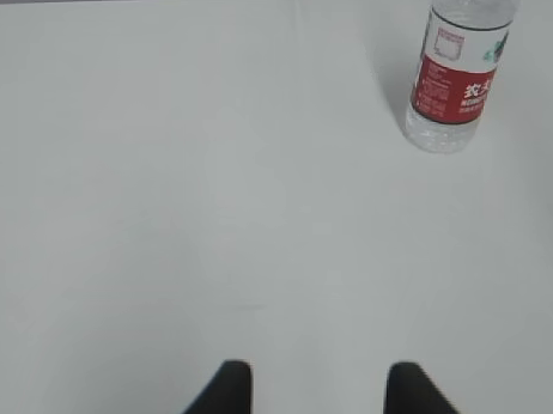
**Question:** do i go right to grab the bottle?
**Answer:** Yes

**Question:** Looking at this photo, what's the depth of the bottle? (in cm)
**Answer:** 44

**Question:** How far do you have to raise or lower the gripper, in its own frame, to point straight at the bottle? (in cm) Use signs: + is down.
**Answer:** -3

